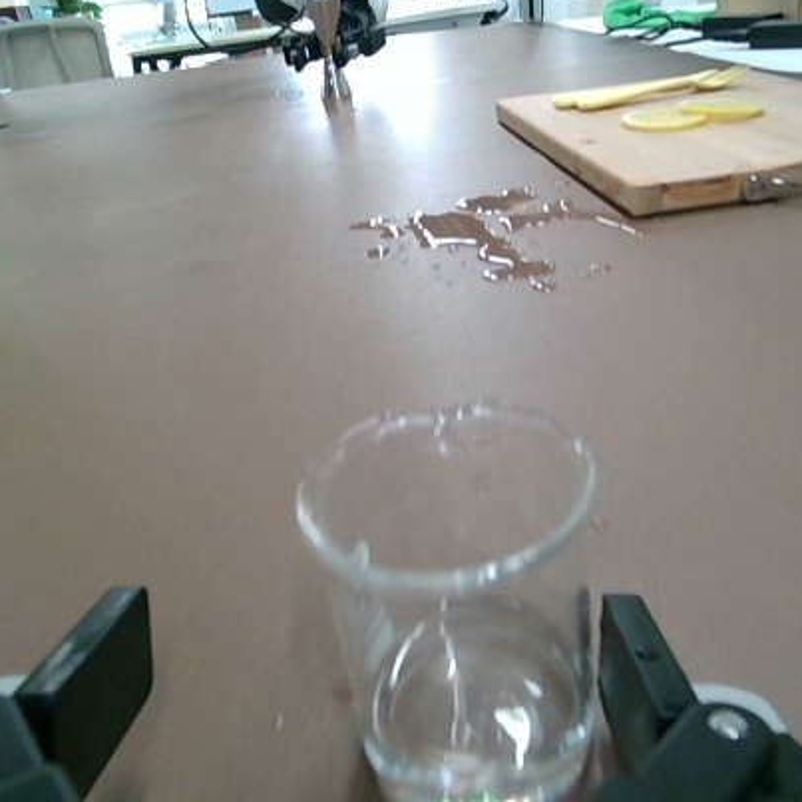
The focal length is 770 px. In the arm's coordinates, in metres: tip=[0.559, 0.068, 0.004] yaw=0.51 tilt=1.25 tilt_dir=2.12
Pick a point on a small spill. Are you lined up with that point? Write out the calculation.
Small spill: pixel (482, 223)
Spot straight below the gripper: (386, 632)
Gap right in the picture ≈ 0.042 m
Gap up in the picture ≈ 0.297 m
Picture right, in the arm's axes = (cos(yaw), sin(yaw)) = (cos(0.51), sin(0.51)) = (0.873, 0.488)
Picture up, in the arm's axes = (-sin(yaw), cos(yaw)) = (-0.488, 0.873)
Move = gap right * picture right + gap up * picture up = 0.042 * (0.873, 0.488) + 0.297 * (-0.488, 0.873) = (-0.108, 0.280) m
Target = tip + move = (0.559, 0.068) + (-0.108, 0.280) = (0.451, 0.348) m
Distance to move = sqrt((-0.108)^2 + 0.280^2) = 0.300 m
Lined up (within 0.02 m)? 0.300 >= 0.02, so no
